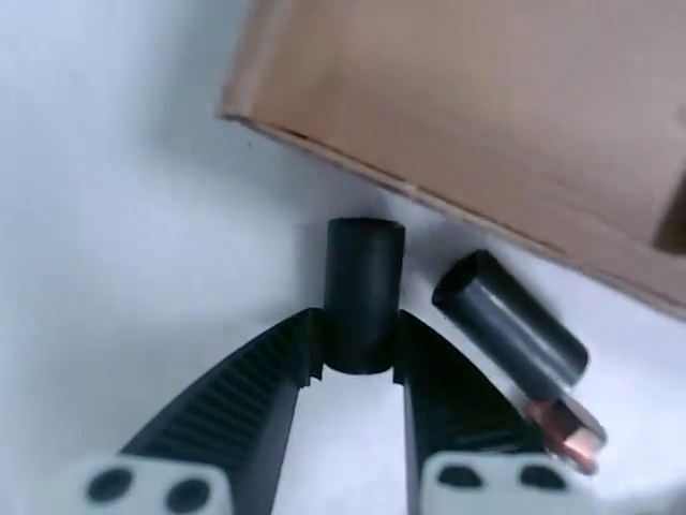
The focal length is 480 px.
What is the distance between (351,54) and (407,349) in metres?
0.067

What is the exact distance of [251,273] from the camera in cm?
12.2

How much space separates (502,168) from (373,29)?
4.3 centimetres

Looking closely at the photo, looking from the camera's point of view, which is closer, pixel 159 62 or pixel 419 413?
pixel 419 413

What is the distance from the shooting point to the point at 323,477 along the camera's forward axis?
132mm

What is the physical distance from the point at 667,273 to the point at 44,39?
15.5 cm

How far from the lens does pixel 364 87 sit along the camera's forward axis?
0.110 metres

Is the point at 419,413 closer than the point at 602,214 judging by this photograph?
Yes

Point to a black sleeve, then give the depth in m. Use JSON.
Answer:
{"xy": [363, 274], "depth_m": 0.105}

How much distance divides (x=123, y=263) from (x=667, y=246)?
5.18 inches

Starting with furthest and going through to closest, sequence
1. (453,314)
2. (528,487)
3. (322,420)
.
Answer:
(322,420) > (453,314) > (528,487)

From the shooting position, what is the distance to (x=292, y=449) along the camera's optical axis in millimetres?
131

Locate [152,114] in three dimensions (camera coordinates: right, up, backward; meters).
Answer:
(-0.048, 0.034, -0.116)

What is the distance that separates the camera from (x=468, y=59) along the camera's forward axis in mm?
107

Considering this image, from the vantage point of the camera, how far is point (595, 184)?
4.35 inches

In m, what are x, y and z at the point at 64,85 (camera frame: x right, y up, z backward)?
(-0.069, 0.041, -0.115)

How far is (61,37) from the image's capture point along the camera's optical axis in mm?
113

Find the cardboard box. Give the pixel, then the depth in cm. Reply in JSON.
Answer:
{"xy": [482, 107], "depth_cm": 10.9}

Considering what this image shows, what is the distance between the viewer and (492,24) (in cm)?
10.6
